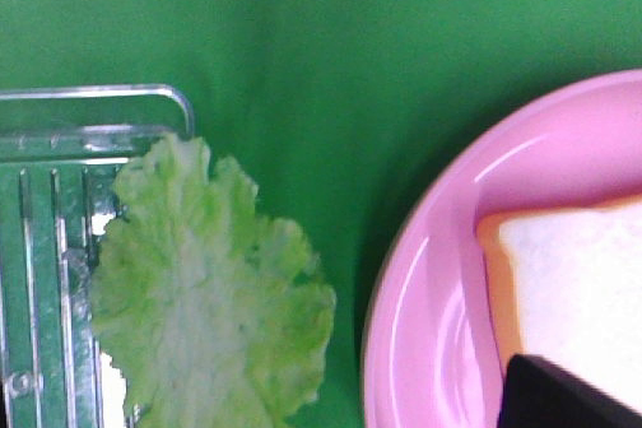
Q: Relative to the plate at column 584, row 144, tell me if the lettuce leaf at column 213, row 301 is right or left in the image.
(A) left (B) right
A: A
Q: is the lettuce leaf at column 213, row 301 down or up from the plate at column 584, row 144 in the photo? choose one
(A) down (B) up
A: A
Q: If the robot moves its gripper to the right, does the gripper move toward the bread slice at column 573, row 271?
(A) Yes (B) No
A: A
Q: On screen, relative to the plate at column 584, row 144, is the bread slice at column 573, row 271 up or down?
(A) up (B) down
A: B
